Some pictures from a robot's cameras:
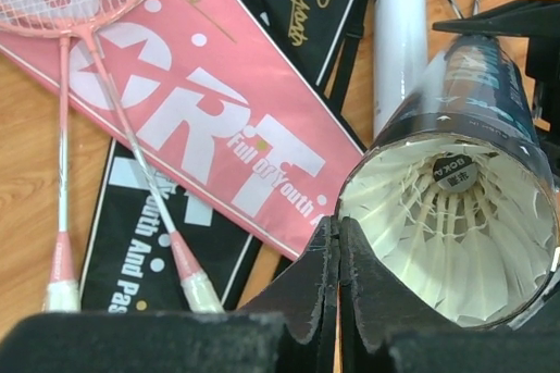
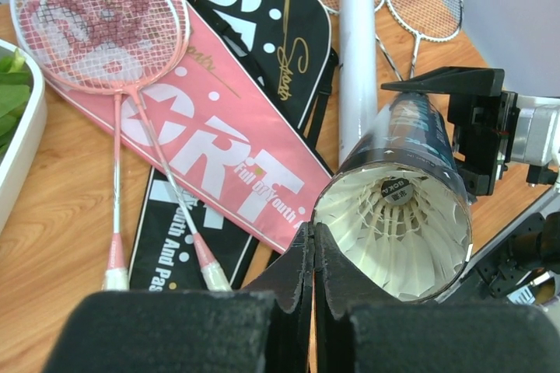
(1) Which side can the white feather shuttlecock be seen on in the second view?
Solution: right
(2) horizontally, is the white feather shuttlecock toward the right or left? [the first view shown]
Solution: right
